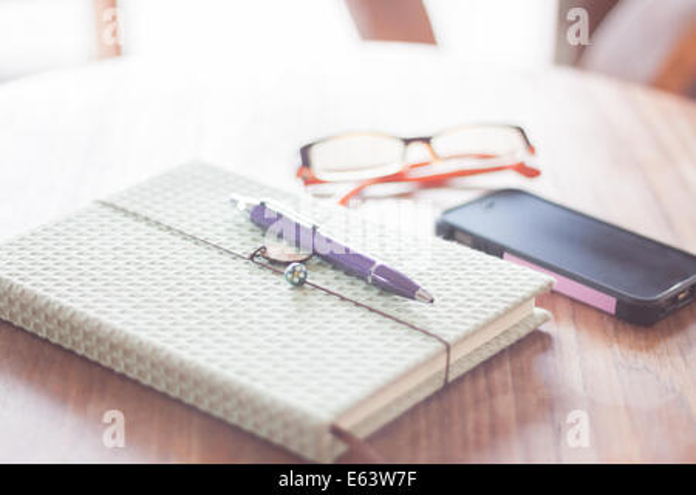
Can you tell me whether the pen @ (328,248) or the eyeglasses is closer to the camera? the pen
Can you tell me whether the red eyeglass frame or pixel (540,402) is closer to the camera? pixel (540,402)
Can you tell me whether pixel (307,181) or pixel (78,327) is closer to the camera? pixel (78,327)
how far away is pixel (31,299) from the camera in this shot 67.4 cm
